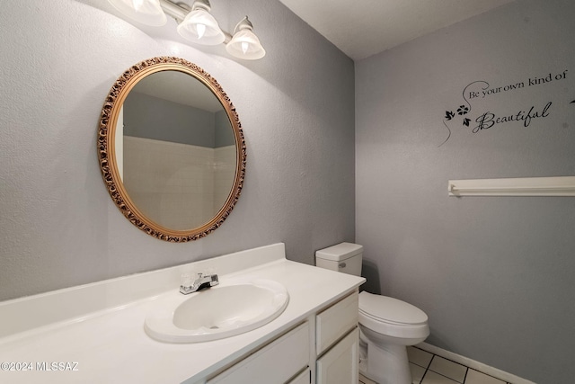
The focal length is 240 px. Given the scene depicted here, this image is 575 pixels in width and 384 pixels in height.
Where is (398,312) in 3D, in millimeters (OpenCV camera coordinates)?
(691, 750, 1505)

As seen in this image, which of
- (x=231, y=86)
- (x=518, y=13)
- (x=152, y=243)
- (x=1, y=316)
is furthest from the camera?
(x=518, y=13)

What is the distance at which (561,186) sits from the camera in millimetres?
1359

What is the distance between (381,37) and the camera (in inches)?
73.7

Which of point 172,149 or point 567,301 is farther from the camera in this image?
point 567,301

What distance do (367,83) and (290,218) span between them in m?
1.45

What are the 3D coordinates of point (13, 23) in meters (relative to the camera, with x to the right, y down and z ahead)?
(-0.83, -0.51, 0.73)

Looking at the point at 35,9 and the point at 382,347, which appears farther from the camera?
the point at 382,347

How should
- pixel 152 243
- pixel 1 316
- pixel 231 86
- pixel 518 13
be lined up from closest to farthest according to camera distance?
1. pixel 1 316
2. pixel 152 243
3. pixel 231 86
4. pixel 518 13

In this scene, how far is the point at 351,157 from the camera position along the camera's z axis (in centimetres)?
218

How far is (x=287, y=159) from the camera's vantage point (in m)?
1.55

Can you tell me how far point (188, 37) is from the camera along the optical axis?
1035mm

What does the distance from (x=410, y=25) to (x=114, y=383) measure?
7.82 ft

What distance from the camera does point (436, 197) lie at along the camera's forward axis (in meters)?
1.80

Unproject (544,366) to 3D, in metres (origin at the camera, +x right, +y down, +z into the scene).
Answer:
(1.51, 1.02, 1.42)

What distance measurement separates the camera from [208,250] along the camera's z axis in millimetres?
1172

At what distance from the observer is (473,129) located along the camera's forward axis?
65.5 inches

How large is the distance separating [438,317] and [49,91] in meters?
2.49

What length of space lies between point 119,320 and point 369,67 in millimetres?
2399

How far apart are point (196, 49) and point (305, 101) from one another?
785 mm

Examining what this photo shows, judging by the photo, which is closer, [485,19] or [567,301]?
[567,301]

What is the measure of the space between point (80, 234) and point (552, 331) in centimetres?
241

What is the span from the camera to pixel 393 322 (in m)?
1.41
